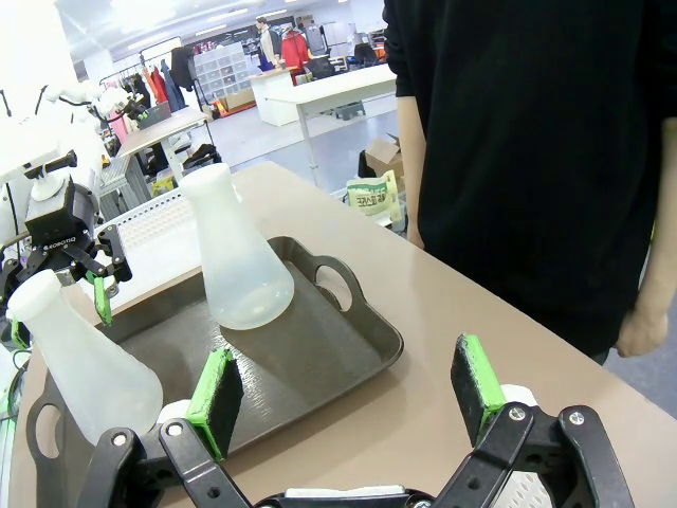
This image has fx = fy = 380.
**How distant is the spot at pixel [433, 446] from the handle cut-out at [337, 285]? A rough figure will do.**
22cm.

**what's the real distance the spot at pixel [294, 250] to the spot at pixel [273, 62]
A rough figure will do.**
617cm.

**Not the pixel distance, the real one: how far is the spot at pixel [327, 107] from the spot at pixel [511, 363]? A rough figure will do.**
177cm.

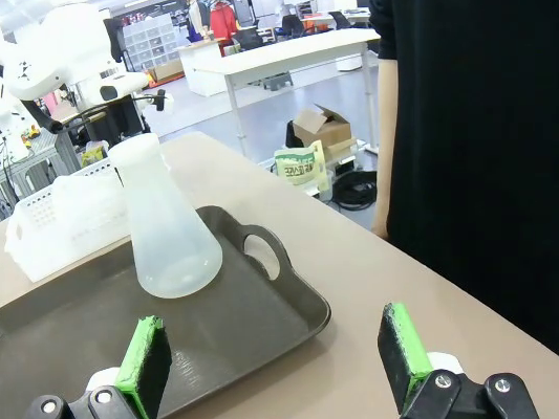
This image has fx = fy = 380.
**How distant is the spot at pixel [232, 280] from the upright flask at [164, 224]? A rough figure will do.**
10cm.

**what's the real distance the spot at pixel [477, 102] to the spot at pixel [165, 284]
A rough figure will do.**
38cm.

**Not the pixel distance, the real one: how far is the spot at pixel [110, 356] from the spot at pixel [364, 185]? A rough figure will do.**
205cm.

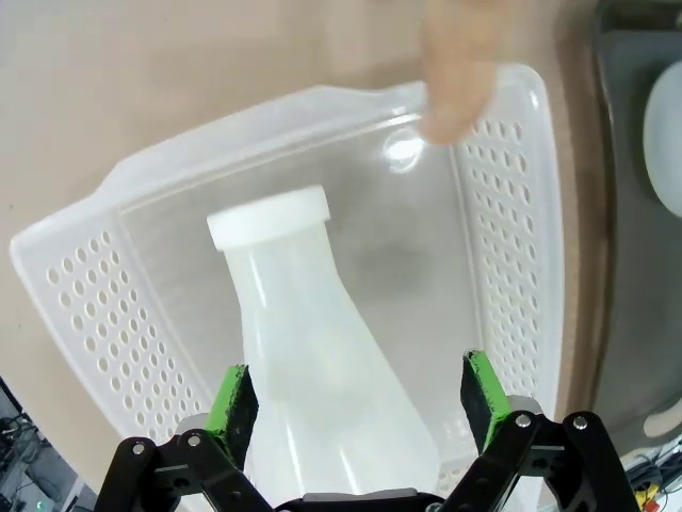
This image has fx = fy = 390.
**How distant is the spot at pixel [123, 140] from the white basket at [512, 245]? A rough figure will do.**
20cm.

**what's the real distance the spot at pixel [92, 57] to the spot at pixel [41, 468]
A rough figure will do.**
257cm.

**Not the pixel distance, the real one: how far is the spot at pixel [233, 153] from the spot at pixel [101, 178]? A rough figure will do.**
12cm.

